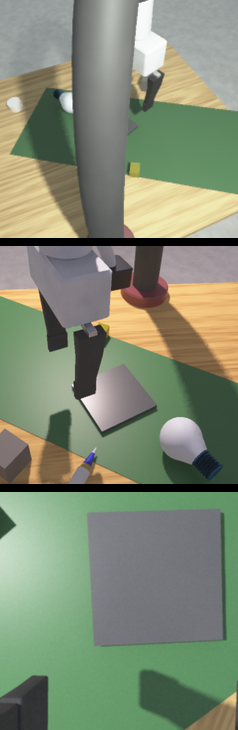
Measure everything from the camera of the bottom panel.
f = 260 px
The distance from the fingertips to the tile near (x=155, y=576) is 9.2 cm.
